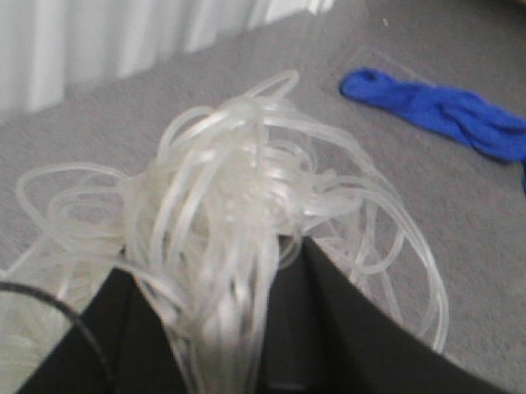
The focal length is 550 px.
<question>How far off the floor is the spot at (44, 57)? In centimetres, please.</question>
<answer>It's 8.4 cm up.</answer>
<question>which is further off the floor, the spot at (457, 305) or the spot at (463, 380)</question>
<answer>The spot at (463, 380) is higher.</answer>
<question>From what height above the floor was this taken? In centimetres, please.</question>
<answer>The camera is at 45.6 cm.</answer>
